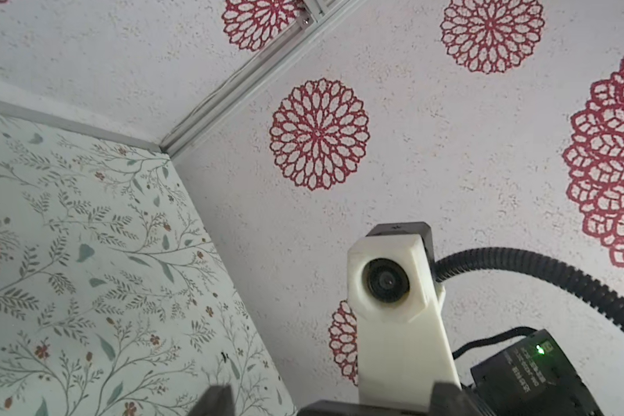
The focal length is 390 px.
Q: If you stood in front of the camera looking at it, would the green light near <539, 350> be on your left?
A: yes
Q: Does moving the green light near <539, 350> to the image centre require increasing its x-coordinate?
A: no
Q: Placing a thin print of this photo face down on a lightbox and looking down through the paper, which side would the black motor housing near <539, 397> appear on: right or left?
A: left
